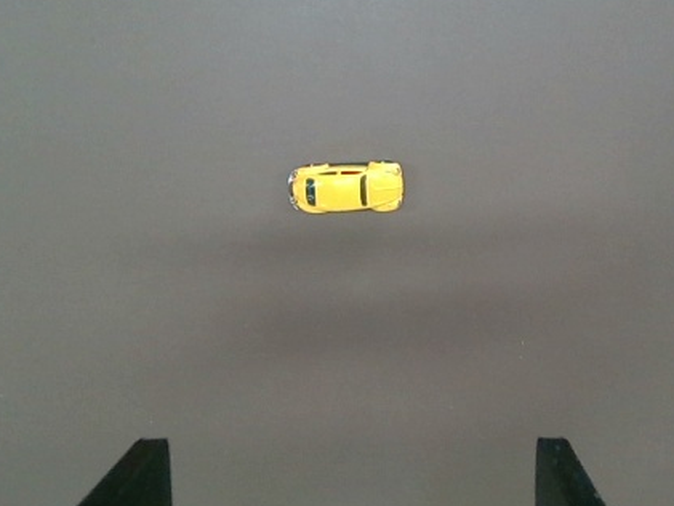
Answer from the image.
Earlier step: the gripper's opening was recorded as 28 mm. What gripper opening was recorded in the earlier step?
The recorded gripper opening was 28 mm.
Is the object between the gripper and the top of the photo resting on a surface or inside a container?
Surface
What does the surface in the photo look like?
It is a plain, smooth, grey-brown surface.
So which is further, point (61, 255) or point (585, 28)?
point (61, 255)
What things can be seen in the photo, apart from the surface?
A yellow toy car and two dark gripper fingers.
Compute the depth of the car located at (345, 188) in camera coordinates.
58.3 cm
